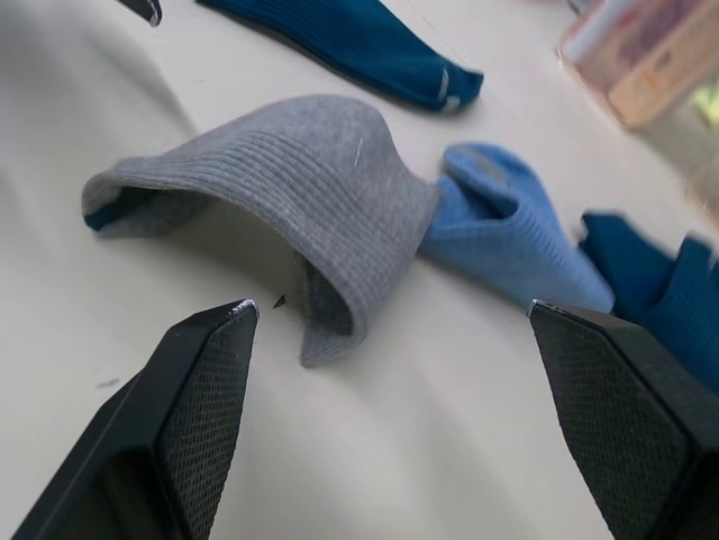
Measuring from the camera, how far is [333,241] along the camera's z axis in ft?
0.444

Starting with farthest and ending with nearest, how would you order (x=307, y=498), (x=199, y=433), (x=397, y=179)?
(x=397, y=179) > (x=307, y=498) > (x=199, y=433)

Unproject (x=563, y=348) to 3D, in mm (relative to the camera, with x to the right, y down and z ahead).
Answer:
(41, 16, 88)

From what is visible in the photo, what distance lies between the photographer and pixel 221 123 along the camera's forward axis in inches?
7.87

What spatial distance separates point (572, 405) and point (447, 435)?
0.276 ft

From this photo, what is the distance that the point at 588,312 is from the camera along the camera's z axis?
0.278 feet

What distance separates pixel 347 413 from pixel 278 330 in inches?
1.50

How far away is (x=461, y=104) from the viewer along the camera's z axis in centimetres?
28.0

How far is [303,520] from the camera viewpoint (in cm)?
12.7

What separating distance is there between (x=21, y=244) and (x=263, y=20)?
18.2 centimetres

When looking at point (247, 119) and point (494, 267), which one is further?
point (494, 267)

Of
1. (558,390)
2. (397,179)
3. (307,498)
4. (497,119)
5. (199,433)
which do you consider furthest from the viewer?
(497,119)

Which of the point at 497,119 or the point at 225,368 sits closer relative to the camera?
the point at 225,368

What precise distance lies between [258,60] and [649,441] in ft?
0.793

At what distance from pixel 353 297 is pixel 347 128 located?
5.9cm

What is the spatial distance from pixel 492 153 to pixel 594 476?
20.4cm

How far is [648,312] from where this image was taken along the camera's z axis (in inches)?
8.25

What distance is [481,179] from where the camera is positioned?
0.216m

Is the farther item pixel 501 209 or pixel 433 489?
pixel 501 209

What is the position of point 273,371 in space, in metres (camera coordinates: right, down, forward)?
(-0.030, 0.036, 0.149)

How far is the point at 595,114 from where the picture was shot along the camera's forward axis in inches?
14.97

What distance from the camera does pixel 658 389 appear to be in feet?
0.201

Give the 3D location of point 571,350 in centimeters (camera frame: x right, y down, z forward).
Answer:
(4.1, 1.6, 8.4)
